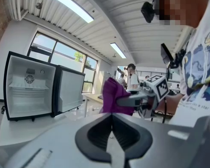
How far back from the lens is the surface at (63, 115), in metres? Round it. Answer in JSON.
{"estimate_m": 0.58}
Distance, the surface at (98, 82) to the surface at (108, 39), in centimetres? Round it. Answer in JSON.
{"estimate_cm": 234}
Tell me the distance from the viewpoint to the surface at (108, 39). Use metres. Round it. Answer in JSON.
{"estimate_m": 2.11}
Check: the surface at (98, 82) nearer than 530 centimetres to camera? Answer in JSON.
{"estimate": true}
